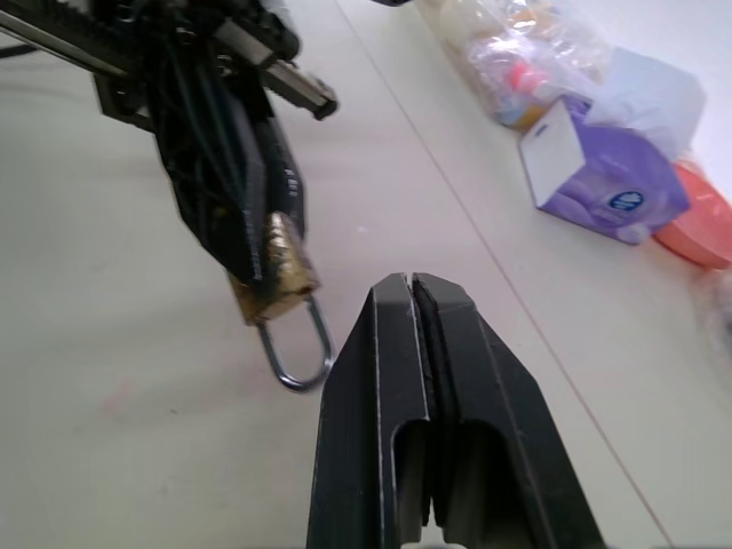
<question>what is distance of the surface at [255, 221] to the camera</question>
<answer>It's about 11 cm away.</answer>
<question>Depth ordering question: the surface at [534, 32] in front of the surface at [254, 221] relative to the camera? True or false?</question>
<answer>false</answer>
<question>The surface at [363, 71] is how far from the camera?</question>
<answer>39 cm.</answer>
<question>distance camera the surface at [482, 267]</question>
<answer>Approximately 30 cm.</answer>
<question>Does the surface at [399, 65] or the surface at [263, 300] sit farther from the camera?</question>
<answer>The surface at [399, 65] is deeper.</answer>
